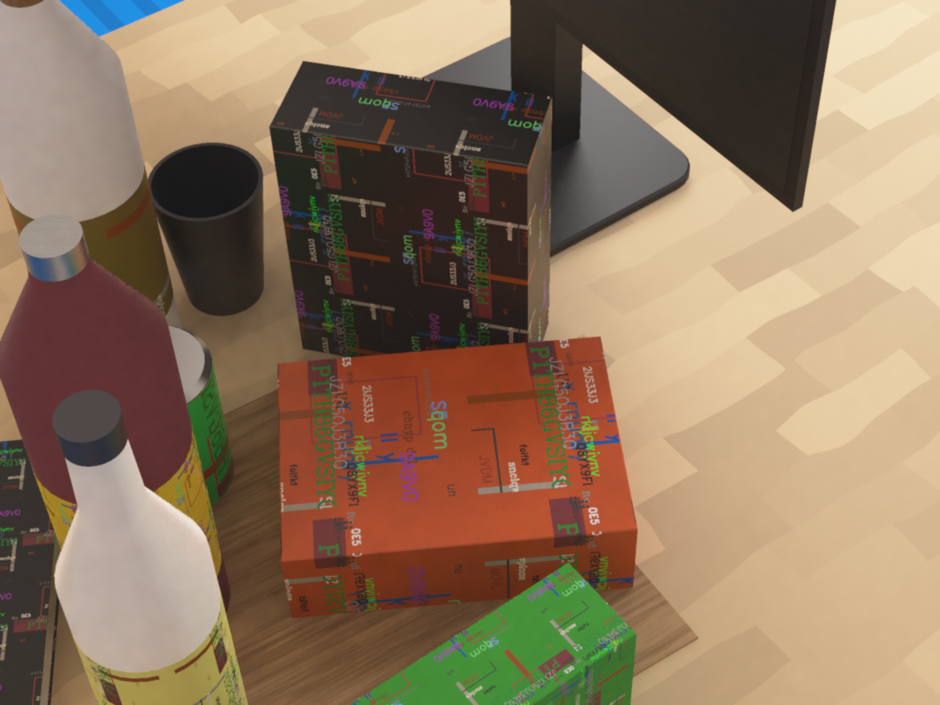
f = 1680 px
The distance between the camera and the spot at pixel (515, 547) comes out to 98.4 centimeters.
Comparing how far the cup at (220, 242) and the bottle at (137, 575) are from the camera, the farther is the cup.
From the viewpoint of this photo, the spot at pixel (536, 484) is 100.6 centimeters away.
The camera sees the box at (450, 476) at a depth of 101.2 centimeters.
